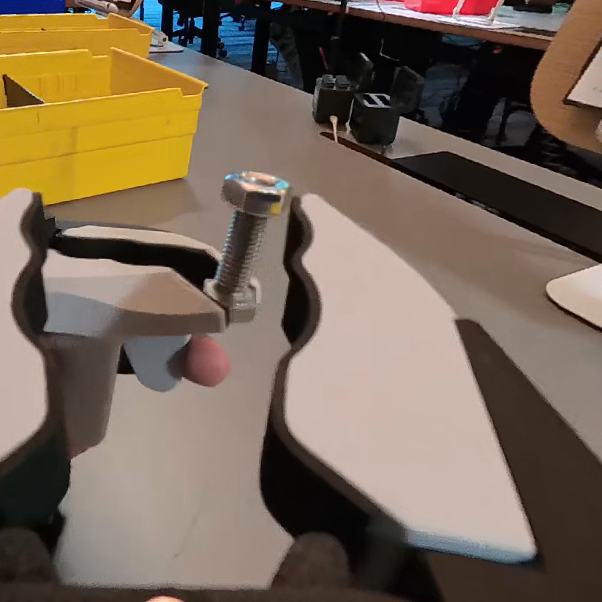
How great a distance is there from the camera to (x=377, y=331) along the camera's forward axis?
0.314ft

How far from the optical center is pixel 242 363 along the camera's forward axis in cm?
37.6

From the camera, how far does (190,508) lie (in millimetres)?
284

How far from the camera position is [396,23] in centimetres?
209.0

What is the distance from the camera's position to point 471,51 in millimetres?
2080

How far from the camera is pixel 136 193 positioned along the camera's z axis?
0.564 metres

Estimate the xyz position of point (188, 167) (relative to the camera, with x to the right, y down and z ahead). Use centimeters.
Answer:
(-12.1, -14.3, 60.2)

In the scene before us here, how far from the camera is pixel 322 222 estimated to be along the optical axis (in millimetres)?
120

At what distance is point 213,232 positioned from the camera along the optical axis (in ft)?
1.691

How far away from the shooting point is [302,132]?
31.49 inches
